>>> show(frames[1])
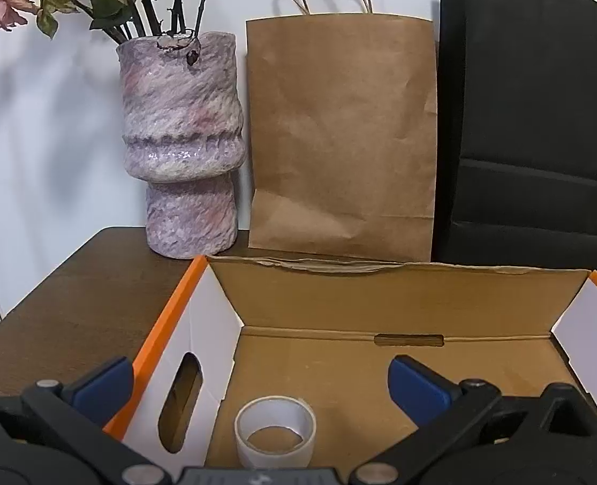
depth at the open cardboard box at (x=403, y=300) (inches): 12
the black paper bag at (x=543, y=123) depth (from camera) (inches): 13
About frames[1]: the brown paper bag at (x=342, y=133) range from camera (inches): 16
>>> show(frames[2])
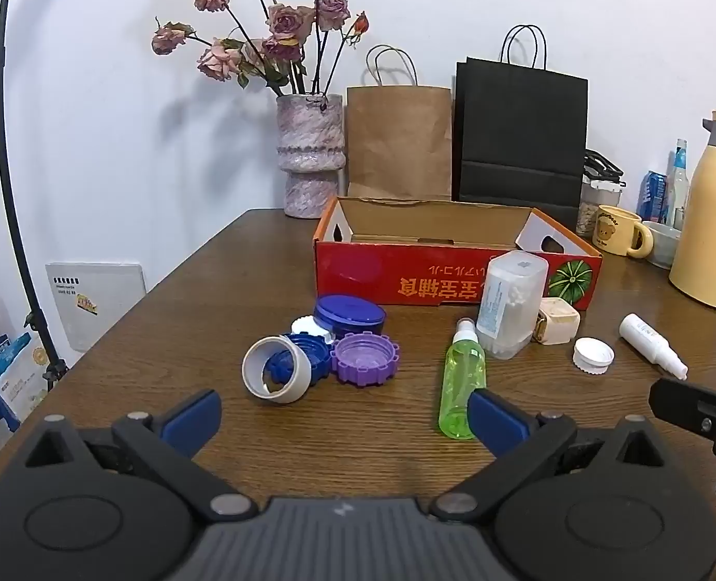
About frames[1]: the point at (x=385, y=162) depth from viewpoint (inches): 16
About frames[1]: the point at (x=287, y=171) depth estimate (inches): 17
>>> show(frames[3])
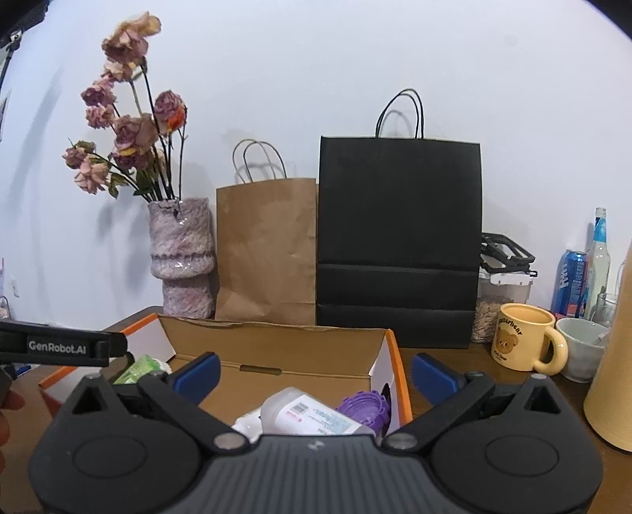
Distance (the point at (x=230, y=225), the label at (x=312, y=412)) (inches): 17
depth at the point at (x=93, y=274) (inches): 28
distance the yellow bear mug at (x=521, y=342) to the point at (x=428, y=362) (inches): 13
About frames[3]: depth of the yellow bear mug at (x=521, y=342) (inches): 13
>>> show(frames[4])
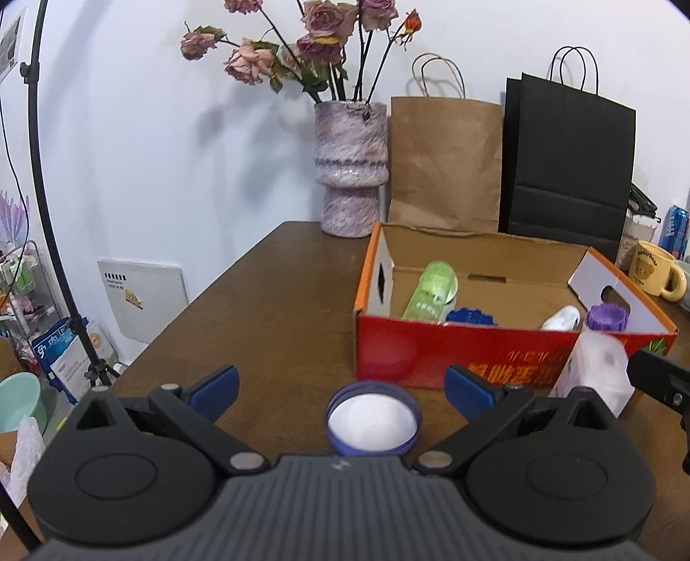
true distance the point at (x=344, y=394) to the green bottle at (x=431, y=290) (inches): 5
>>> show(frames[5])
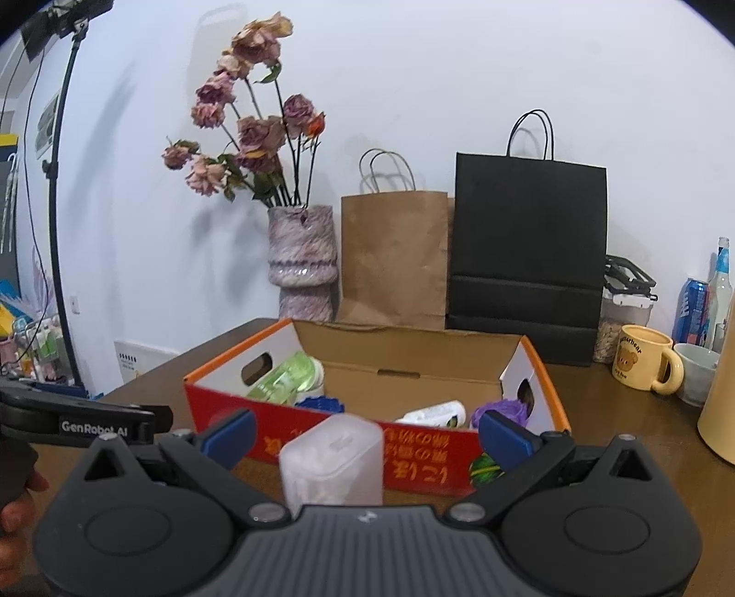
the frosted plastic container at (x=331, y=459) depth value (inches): 7
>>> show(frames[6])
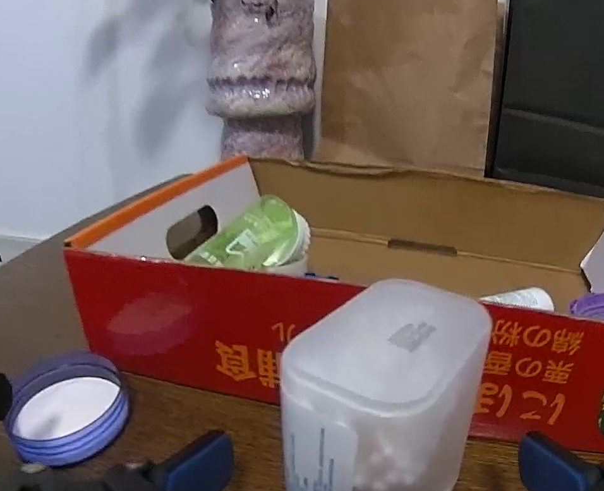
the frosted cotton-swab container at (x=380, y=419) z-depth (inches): 4
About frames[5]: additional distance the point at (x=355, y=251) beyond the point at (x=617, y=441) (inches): 22
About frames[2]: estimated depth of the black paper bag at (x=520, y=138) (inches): 25
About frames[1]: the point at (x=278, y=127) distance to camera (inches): 17
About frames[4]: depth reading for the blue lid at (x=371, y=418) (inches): 9
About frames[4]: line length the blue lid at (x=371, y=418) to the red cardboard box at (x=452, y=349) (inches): 3
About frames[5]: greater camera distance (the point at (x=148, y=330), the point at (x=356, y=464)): point at (x=148, y=330)
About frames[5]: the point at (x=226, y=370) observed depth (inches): 13
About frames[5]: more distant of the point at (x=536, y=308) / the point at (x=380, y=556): point at (x=536, y=308)
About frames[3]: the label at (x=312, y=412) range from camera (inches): 8
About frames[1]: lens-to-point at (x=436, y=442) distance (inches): 3
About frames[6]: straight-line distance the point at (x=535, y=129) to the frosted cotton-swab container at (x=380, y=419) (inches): 17
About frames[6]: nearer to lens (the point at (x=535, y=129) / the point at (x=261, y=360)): point at (x=261, y=360)
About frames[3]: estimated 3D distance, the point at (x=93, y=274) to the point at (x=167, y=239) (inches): 19
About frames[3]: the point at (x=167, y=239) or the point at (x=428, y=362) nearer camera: point at (x=428, y=362)
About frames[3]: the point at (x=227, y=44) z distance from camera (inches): 19
